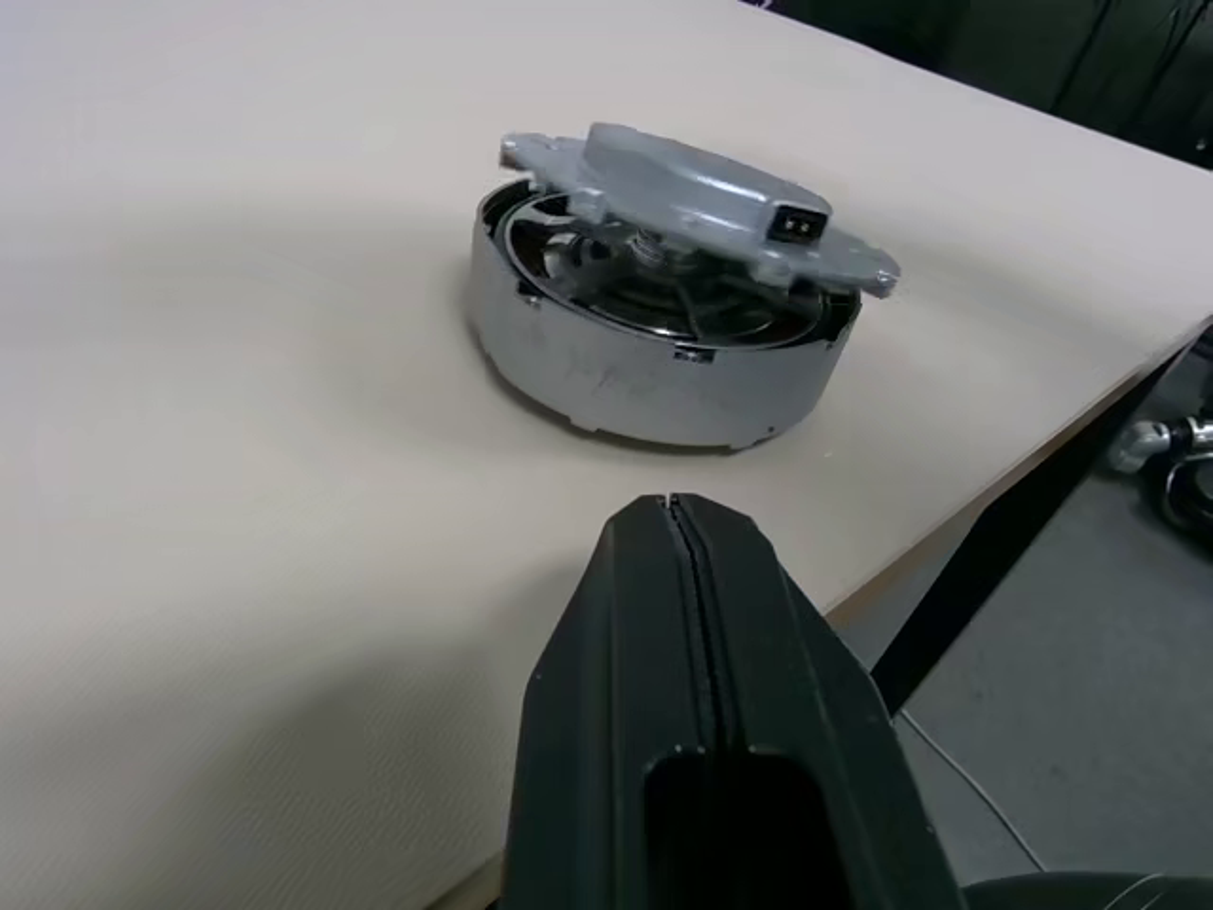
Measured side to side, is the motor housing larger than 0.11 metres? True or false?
False

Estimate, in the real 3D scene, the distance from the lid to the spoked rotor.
0.018 metres

